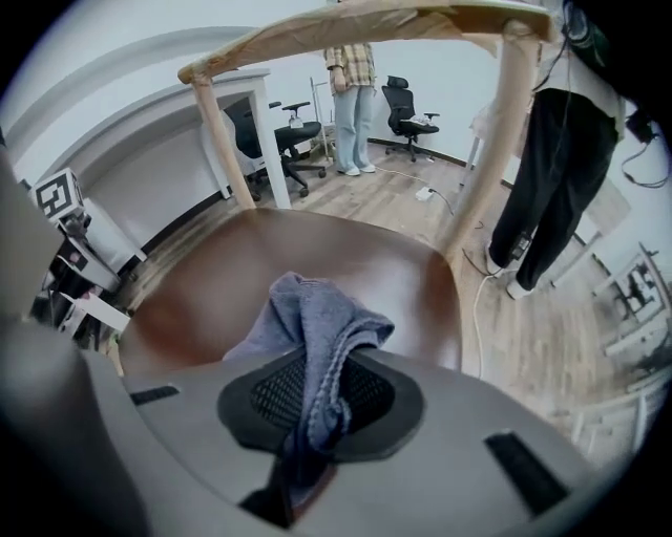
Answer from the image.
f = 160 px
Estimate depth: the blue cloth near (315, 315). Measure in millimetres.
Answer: 89 millimetres.
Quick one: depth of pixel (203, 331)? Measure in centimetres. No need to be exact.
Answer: 13 centimetres.
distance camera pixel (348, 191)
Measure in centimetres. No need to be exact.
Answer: 112 centimetres.
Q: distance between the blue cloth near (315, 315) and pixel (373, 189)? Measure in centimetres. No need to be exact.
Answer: 127 centimetres.
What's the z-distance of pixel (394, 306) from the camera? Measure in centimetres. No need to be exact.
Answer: 14 centimetres.
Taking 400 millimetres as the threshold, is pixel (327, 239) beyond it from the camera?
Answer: No.
